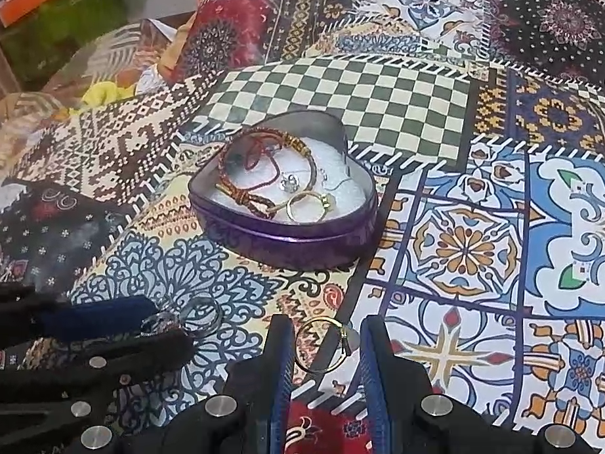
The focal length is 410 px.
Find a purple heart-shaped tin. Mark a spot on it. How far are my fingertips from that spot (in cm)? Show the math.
Where the fingertips would meet: at (323, 341), depth ≈ 12.9 cm
Purple heart-shaped tin: at (285, 238), depth ≈ 19.7 cm
Forward = object depth - fingertip depth = 19.7 - 12.9 = 6.8 cm
Right of the fingertips ≈ -1.8 cm
Down from the fingertips ≈ -3.2 cm
Total distance = √(forward² + right² + down²) = √(6.8² + (-1.8)² + (-3.2)²) = 7.7 cm
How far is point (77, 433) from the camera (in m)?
0.099
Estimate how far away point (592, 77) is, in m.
0.455
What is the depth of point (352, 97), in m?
0.300
